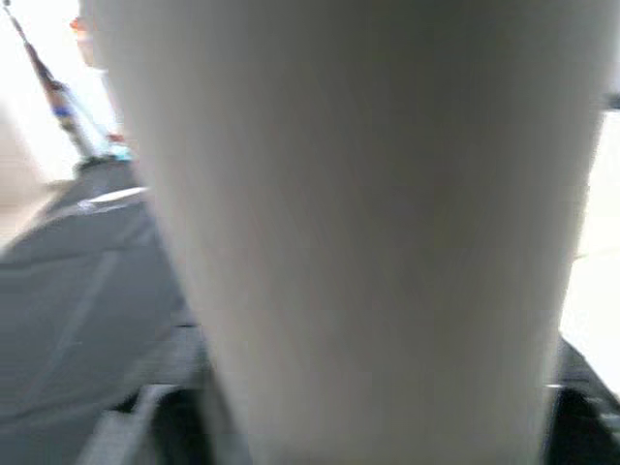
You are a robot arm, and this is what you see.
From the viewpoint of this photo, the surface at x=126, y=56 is 4.2 cm away.
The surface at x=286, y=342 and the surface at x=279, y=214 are 1.8 cm apart.
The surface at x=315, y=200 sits 4.2 cm from the camera.
